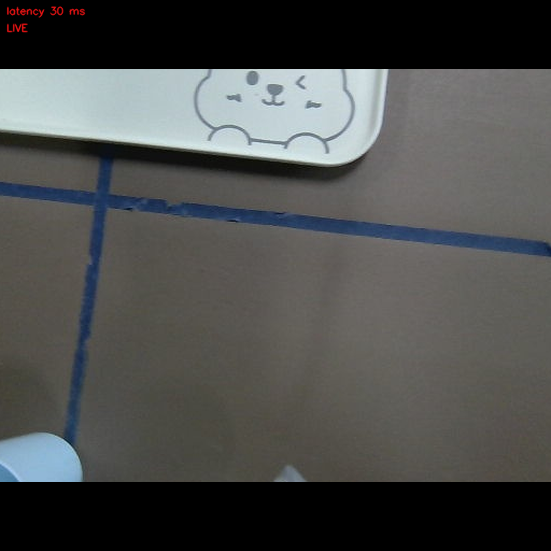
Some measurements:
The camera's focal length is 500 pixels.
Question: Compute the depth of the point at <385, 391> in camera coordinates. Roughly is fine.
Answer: roughly 34 cm

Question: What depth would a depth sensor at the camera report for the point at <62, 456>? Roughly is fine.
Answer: roughly 33 cm

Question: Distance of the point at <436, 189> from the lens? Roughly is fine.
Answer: roughly 35 cm

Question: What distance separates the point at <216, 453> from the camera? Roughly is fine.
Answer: roughly 34 cm

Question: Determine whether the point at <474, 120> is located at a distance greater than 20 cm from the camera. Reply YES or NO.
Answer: YES

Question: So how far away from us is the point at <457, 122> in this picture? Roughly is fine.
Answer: roughly 35 cm

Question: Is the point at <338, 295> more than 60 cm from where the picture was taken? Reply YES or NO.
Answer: NO

